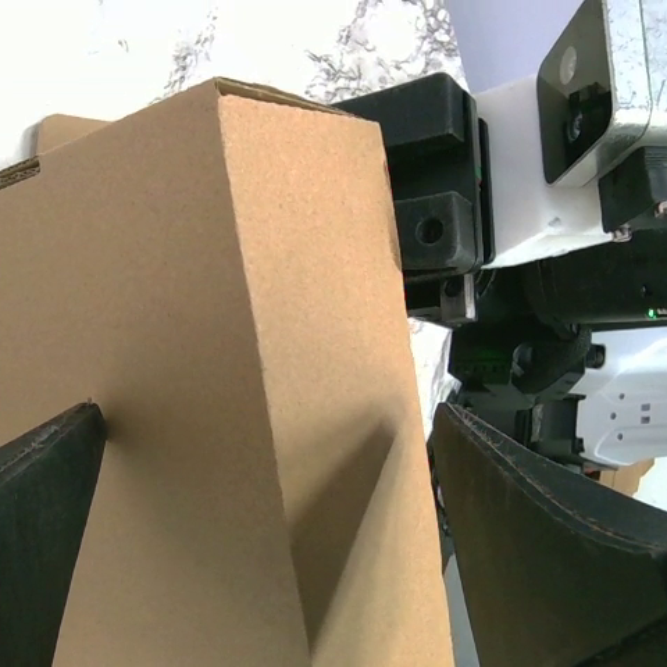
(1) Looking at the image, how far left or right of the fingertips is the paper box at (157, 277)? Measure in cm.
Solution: left 2.3 centimeters
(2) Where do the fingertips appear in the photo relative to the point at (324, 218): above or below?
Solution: below
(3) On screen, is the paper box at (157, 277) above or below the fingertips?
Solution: above
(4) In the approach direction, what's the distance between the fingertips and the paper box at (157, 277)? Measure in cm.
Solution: 1.4 centimeters
